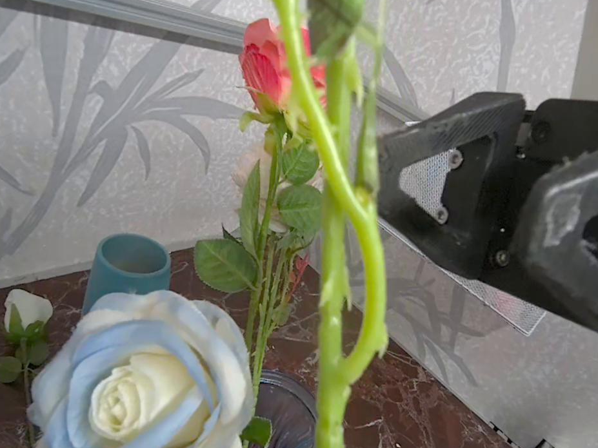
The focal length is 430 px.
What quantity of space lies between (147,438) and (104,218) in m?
0.704

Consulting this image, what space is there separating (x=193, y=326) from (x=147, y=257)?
371 mm

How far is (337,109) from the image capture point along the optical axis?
0.222 ft

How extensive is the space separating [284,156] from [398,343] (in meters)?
0.630

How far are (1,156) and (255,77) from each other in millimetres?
483

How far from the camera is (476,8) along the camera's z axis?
761 millimetres

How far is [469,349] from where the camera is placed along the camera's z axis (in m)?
0.827

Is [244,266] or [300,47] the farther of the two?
[244,266]

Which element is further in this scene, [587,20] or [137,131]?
[137,131]

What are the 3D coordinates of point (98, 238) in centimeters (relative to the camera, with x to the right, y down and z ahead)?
(-34.5, 2.9, 78.4)

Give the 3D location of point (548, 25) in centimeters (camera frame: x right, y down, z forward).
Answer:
(39.6, -28.9, 68.9)

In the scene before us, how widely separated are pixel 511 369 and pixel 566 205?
0.821 metres

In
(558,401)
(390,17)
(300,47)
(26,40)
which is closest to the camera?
(300,47)

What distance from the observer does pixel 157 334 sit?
0.476 ft

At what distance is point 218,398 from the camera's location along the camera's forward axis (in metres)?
0.143

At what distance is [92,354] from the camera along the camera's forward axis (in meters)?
0.147

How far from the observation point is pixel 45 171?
26.46 inches

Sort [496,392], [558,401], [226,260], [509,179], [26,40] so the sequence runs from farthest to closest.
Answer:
[496,392], [558,401], [26,40], [226,260], [509,179]

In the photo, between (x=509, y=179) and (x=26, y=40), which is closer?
(x=509, y=179)

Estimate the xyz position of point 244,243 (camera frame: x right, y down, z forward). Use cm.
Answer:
(-3.7, 1.5, 30.6)

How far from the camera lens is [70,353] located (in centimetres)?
14.9

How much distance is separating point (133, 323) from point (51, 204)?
640mm

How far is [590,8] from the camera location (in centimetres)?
14.5
